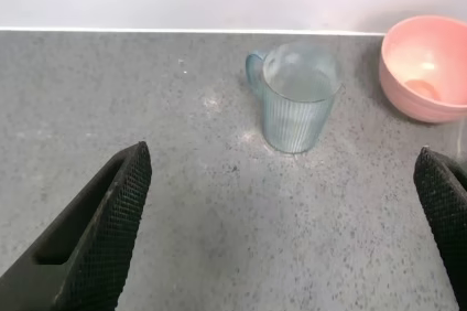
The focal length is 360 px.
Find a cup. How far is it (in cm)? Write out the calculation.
Position in the image: (293, 73)
Edge pixels: (286, 44), (311, 146)
Apparent span = sqrt((311 - 286)^2 + (146 - 44)^2) = 105 px
True span: about 11.6 cm
Depth = focal length * true span / apparent span = 360 * 11.6 / 105 = 39.8 cm
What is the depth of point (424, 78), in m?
0.477
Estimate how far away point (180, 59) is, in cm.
51.3
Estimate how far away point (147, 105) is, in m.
0.472
